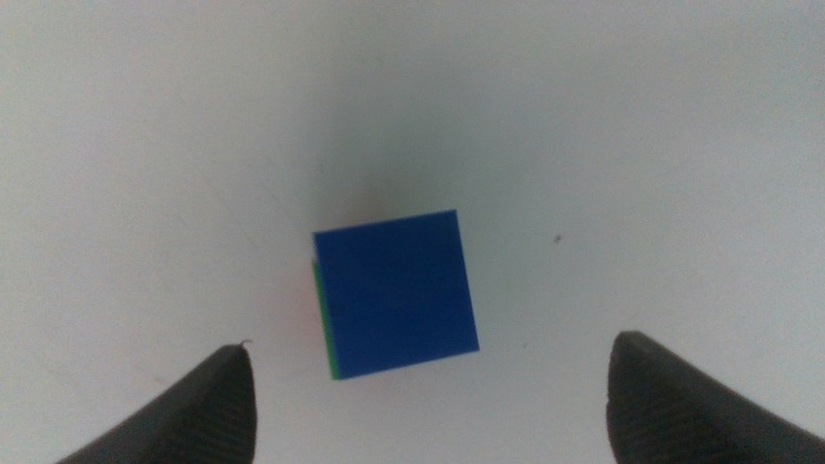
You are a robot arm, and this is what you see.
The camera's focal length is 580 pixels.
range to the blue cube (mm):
180
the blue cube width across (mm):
46
